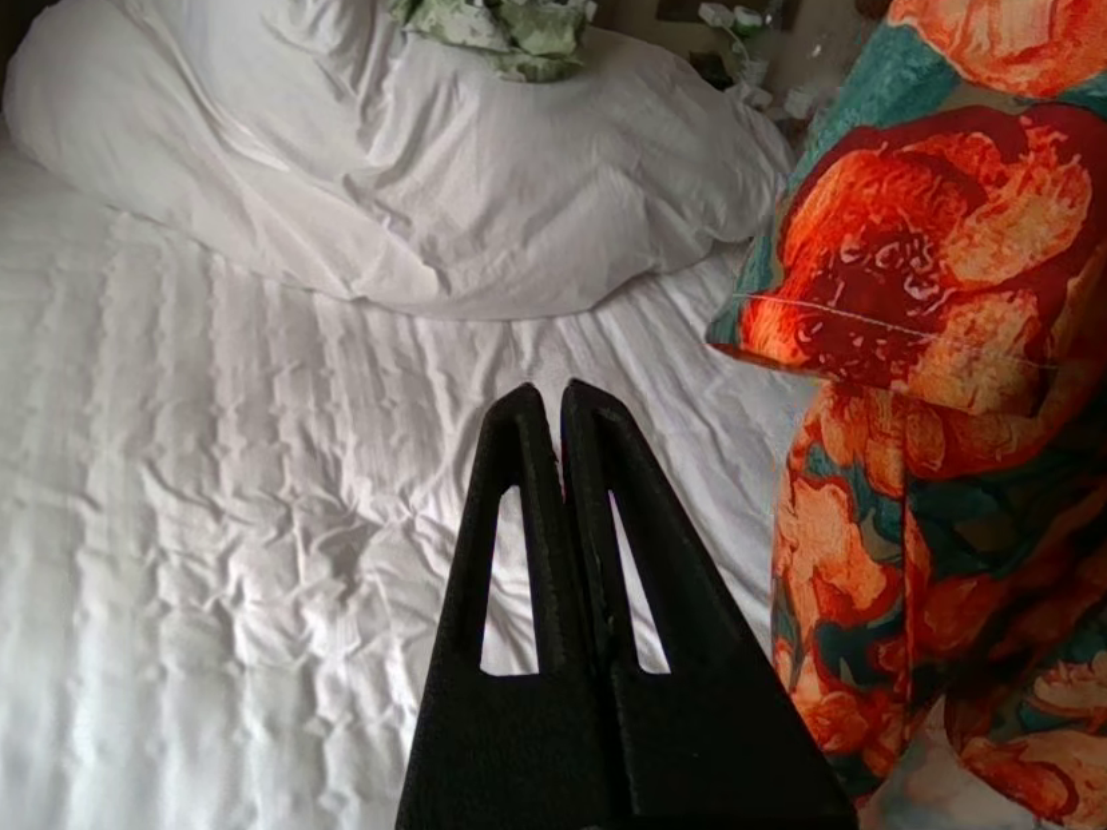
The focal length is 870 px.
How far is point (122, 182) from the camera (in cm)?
113.5
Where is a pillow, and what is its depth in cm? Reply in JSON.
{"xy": [437, 190], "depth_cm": 105.0}
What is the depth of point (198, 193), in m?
1.10
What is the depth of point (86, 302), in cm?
103.3
